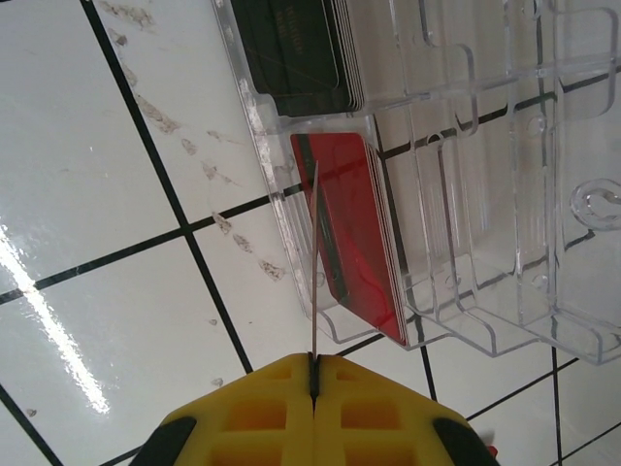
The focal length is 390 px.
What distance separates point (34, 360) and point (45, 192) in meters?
0.076

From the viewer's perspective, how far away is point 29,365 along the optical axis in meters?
0.167

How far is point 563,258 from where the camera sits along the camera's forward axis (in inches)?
9.84

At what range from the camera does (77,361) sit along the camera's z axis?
0.568 ft

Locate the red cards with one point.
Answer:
(359, 252)

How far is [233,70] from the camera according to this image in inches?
6.23

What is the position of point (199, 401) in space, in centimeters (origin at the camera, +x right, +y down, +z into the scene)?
(-2.0, 3.0, 6.9)

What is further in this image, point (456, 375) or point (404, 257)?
point (456, 375)

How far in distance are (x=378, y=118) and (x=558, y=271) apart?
0.552 ft

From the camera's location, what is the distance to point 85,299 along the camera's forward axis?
0.547 feet

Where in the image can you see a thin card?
(314, 272)

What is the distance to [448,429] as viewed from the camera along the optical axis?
5.9 cm

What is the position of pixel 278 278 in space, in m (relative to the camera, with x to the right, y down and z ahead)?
(-0.015, 0.021, 0.192)

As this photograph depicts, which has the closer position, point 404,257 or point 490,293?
point 404,257

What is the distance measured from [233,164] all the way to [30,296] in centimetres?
10.2

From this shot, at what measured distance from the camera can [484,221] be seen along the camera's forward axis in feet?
0.727

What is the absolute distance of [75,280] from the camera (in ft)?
0.535

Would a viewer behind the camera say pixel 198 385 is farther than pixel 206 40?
Yes

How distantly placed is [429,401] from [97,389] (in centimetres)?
17.1

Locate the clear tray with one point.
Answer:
(466, 194)
